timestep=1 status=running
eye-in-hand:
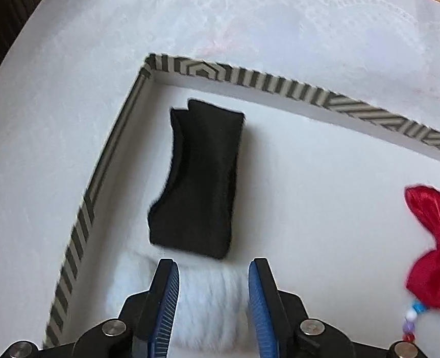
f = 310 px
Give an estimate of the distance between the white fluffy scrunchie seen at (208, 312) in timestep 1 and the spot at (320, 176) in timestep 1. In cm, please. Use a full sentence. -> A straight line from the white fluffy scrunchie seen at (208, 312) in timestep 1 to the spot at (320, 176) in timestep 1 would be 13.9 cm long.
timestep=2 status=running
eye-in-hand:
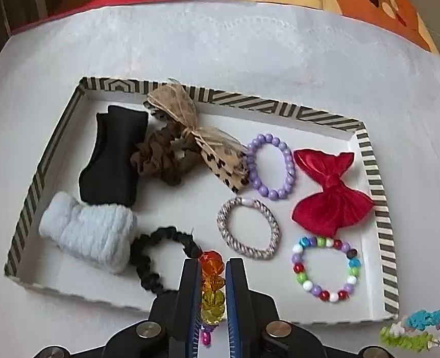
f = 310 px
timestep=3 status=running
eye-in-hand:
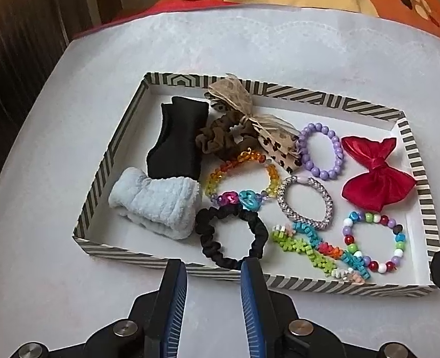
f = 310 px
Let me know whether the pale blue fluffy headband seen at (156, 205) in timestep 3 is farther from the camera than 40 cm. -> No
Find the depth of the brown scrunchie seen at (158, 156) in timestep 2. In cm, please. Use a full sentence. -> In camera coordinates, the brown scrunchie seen at (158, 156) in timestep 2 has a depth of 27.6 cm.
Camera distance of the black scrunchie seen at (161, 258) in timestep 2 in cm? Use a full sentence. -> Measured from the camera, the black scrunchie seen at (161, 258) in timestep 2 is 26.0 cm away.
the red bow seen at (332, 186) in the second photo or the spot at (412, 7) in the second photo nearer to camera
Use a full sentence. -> Between the red bow seen at (332, 186) in the second photo and the spot at (412, 7) in the second photo, the one that comes first in depth is the red bow seen at (332, 186) in the second photo.
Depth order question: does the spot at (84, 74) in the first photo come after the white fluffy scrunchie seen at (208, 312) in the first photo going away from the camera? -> Yes
